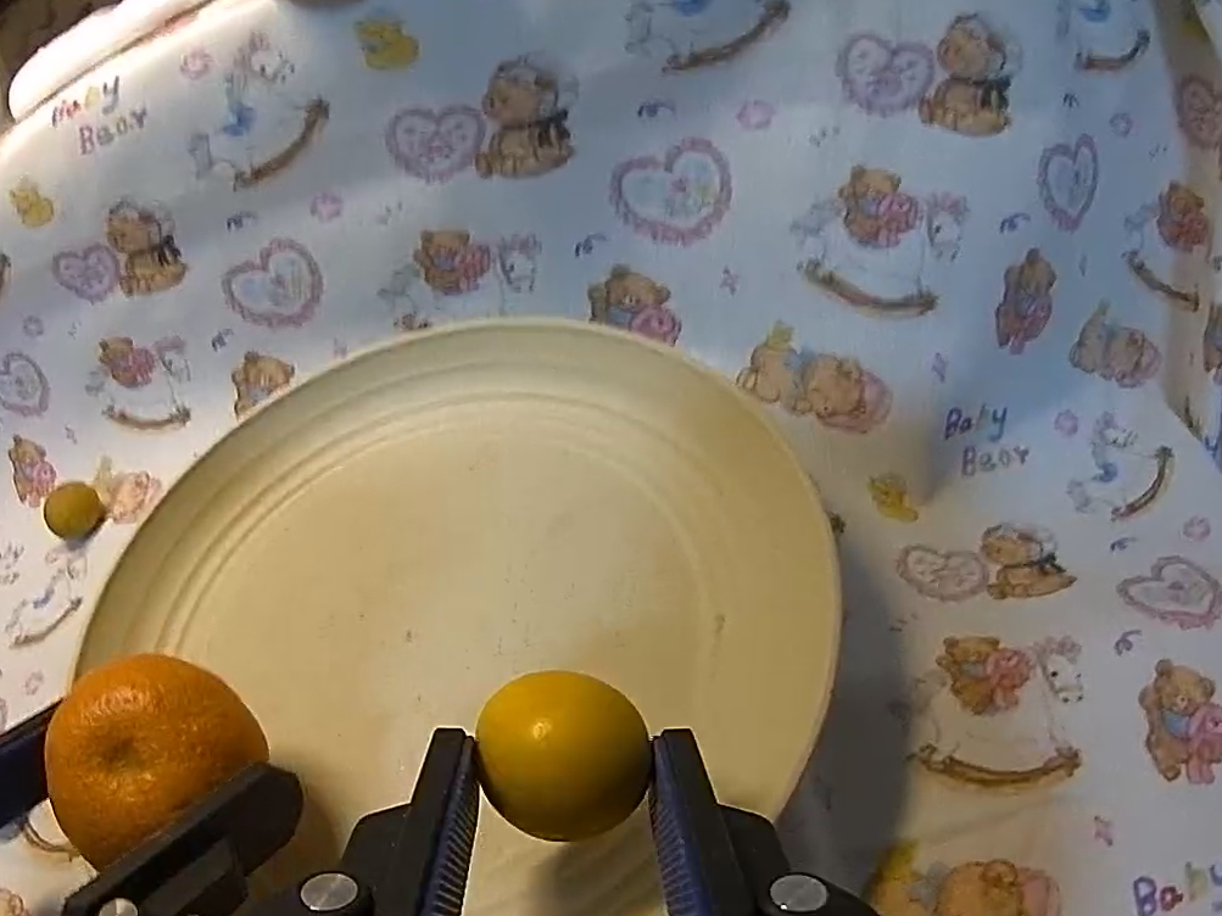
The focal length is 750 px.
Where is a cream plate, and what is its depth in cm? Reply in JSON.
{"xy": [464, 508], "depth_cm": 20.6}
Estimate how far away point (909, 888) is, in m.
0.135
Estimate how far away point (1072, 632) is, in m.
0.161
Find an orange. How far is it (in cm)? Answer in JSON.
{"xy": [146, 733], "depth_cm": 13.2}
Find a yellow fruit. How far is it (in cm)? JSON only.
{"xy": [565, 749], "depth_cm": 11.4}
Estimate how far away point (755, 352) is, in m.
0.227
